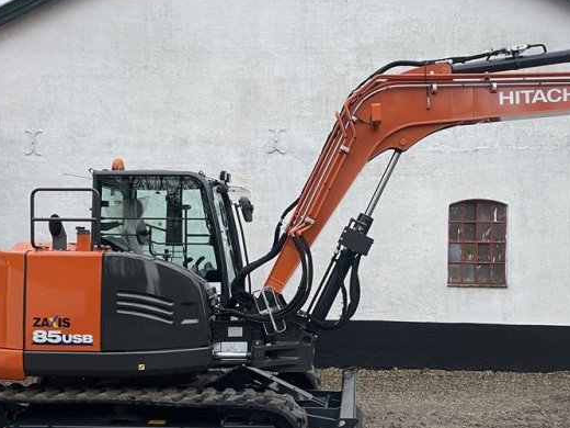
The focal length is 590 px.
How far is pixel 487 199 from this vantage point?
844 cm

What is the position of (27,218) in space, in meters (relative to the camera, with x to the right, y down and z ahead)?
(-3.89, 0.09, 9.24)

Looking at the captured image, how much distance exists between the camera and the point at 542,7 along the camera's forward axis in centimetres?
858

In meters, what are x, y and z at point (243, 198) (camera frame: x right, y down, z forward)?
(-0.37, -0.14, 5.45)

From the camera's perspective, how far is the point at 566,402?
22.1ft

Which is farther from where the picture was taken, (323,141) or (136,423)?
(323,141)

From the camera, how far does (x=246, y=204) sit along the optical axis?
531cm

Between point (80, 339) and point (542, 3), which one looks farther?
point (542, 3)

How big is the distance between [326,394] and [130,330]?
1943 millimetres

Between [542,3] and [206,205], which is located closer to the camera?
[206,205]

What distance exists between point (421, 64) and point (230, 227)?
219 cm

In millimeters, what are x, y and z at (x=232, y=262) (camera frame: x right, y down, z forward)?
(-467, 446, 5370)

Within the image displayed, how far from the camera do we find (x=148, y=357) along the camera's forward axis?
463cm

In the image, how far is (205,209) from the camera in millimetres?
5021

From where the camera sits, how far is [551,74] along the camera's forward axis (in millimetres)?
4744

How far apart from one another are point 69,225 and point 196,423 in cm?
505

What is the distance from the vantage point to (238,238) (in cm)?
557

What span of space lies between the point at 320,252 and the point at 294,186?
1064 millimetres

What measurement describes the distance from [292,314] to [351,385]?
1.01m

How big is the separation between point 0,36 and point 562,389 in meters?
9.50

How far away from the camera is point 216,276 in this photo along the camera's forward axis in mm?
5086
